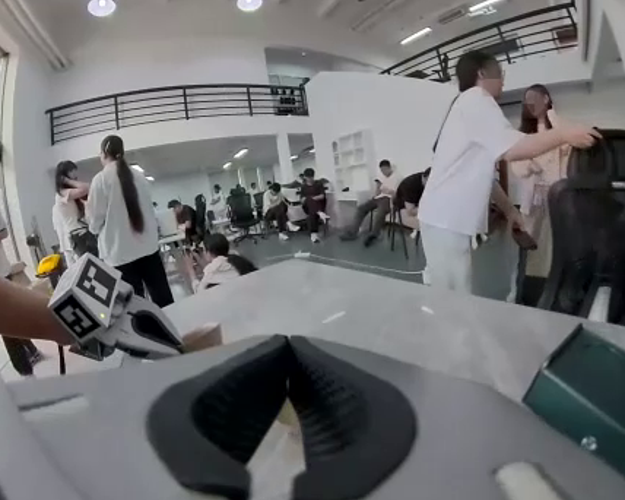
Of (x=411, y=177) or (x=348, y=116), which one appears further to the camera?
(x=348, y=116)

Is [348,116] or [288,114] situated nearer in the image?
[348,116]

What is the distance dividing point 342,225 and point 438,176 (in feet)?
12.73

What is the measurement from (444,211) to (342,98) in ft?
14.66

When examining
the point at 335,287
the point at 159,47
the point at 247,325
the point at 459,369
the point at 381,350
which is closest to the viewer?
the point at 459,369

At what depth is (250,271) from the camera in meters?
1.58

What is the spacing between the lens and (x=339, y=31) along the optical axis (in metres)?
5.18

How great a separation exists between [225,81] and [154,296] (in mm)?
5126

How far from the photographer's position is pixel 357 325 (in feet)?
1.64

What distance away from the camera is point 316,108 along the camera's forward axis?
190.98 inches

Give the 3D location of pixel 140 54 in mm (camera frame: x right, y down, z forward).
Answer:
(-3727, -4278, 2881)

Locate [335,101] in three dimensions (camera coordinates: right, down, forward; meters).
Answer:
(0.574, -3.290, 4.296)

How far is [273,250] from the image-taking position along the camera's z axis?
3.86 metres

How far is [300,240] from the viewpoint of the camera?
4273mm

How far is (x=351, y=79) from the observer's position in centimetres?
378.2

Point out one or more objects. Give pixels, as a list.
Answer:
- dark green box [616,404]

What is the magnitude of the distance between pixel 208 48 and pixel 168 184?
3.98 m

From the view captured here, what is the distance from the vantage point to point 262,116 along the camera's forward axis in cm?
471.5
